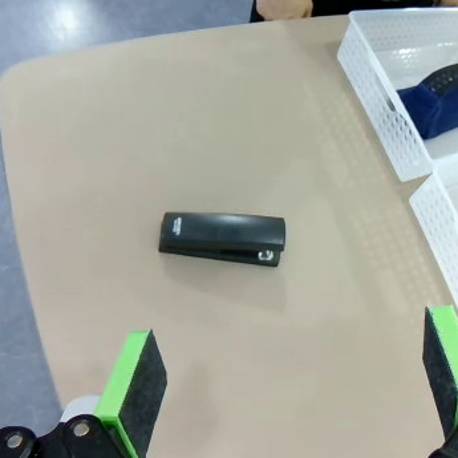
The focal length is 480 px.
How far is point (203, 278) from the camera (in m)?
0.459
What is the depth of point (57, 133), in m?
0.480
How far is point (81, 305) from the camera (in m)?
0.418
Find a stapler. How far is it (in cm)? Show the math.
Pixel: (222, 238)
Endpoints: (161, 229), (284, 243)
Size in pixels = √((284 - 161)² + (243 - 229)²) = 124 px
Real size ≈ 11.2 cm
Depth = focal length × real size / size in pixels = 480 × 11.2 / 124 = 43.4 cm
